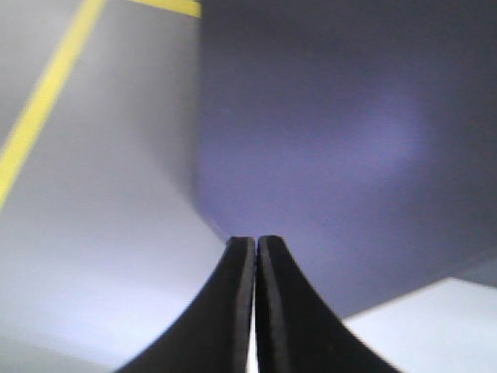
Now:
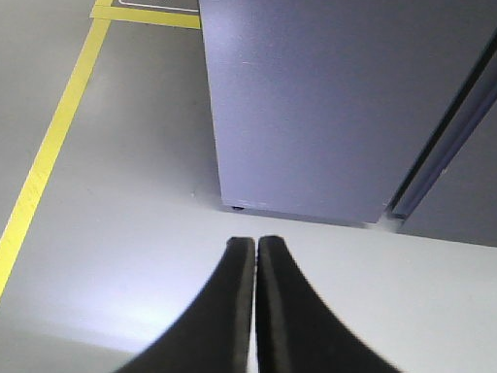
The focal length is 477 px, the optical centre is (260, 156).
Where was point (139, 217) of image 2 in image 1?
[115, 217]
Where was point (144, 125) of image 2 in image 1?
[130, 118]
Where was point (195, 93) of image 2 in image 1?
[188, 89]
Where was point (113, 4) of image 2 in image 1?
out of view
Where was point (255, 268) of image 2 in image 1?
on the gripper
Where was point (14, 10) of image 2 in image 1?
out of view
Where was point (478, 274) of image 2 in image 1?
[456, 316]
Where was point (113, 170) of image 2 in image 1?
[92, 163]
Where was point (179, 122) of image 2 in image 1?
[167, 119]
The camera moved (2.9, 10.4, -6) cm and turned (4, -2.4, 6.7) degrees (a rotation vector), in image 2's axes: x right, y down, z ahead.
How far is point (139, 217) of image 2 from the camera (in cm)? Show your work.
Same point in image 1: (115, 217)
Lens distortion: small
Corrected for the turn = (115, 217) rotated by (-4, 2.4, -6.7) degrees = (145, 266)
Disparity in y = 266 - 217 = 49 px
Pixels from centre = 266 - 156 = 110 px
Depth = (focal length * move down - pixels from centre * move ahead) / disparity = (477 * 10.4 - 110 * (-6)) / 49 = (4960.8 - (-660)) / 49 = 5620.8 / 49 = 114.7 cm
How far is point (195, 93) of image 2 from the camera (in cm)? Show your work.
Same point in image 1: (188, 89)
Lens distortion: small
Corrected for the turn = (188, 89) rotated by (-4, 2.4, -6.7) degrees = (203, 130)
Disparity in y = 130 - 93 = 37 px
Pixels from centre = 130 - 156 = -26 px
Depth = (focal length * move down - pixels from centre * move ahead) / disparity = (477 * 10.4 - (-26) * (-6)) / 37 = (4960.8 - 156) / 37 = 4804.8 / 37 = 129.9 cm
